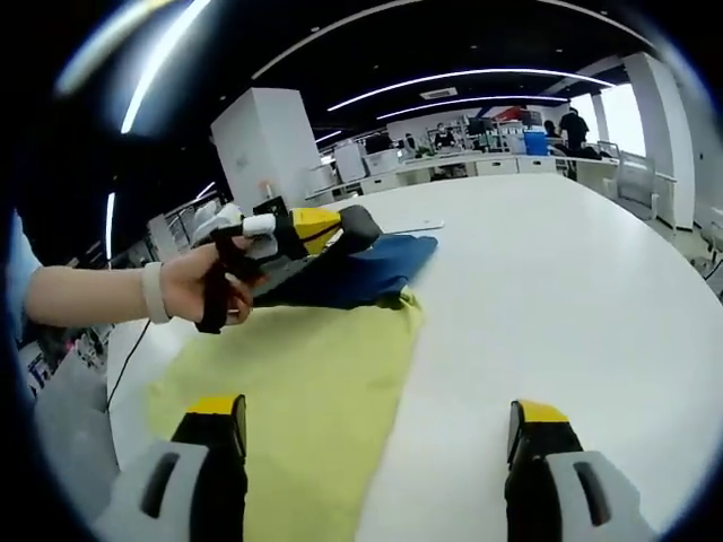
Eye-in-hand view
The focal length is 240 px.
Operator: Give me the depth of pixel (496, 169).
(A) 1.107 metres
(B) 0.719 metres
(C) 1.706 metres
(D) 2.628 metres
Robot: C
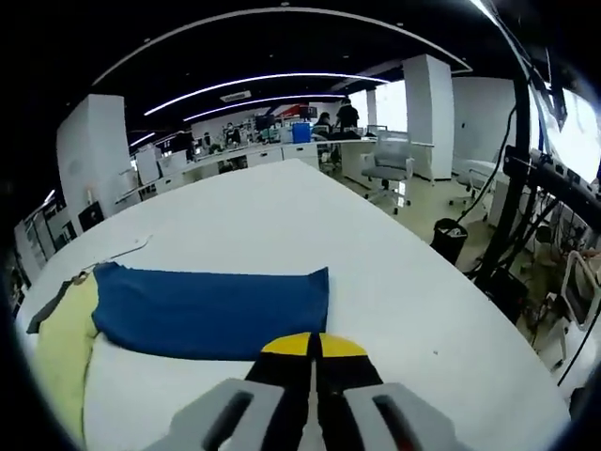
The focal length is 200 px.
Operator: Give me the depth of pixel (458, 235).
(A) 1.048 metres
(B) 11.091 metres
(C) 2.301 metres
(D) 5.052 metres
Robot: A
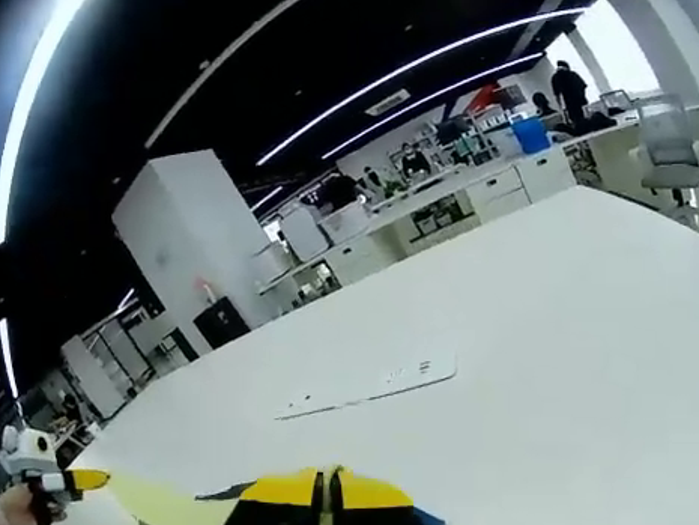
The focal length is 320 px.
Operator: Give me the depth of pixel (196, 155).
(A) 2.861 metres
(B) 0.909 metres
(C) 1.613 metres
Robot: A
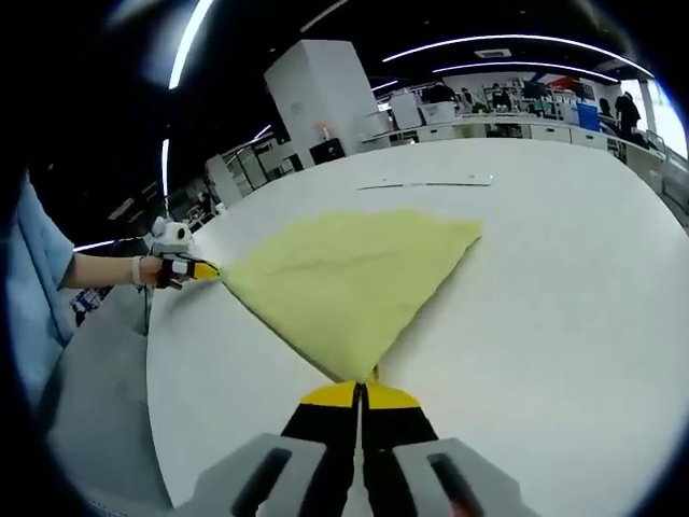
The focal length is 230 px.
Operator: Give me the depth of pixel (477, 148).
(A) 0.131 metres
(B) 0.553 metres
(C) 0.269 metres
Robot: B
